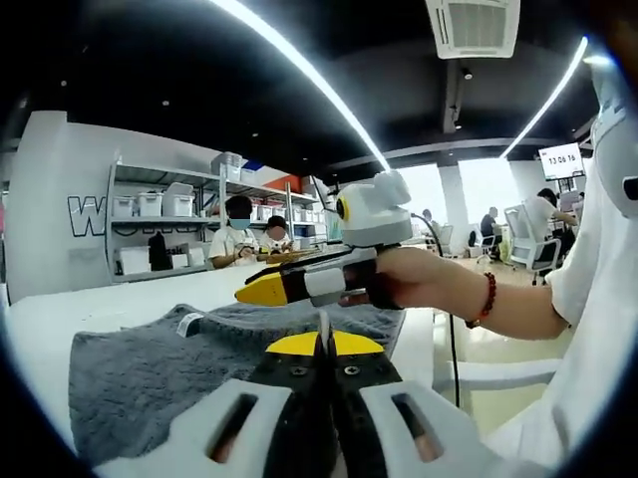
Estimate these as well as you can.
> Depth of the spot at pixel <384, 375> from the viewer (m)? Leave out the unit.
0.06
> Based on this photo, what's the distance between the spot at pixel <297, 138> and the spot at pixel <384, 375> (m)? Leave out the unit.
4.18
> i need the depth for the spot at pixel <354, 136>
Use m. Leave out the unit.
3.93
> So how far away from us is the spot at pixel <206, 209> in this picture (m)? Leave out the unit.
2.82
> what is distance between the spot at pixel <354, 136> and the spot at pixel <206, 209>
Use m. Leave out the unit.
3.11
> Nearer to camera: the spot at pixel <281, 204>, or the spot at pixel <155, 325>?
spot at pixel <155, 325>
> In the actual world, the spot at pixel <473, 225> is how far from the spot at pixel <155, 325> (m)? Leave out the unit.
6.00
